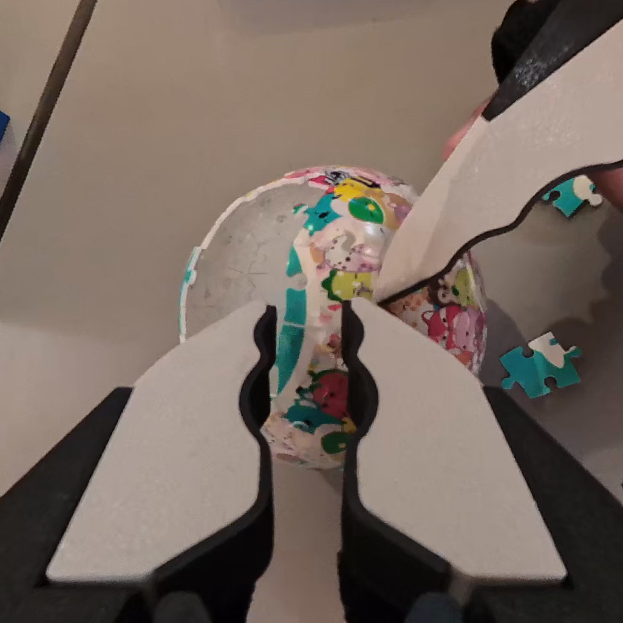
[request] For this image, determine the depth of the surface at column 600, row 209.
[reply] Approximately 10.0 inches
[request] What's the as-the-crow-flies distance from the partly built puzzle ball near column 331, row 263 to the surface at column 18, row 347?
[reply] Approximately 13.5 inches
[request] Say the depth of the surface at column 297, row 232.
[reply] Approximately 6.3 inches
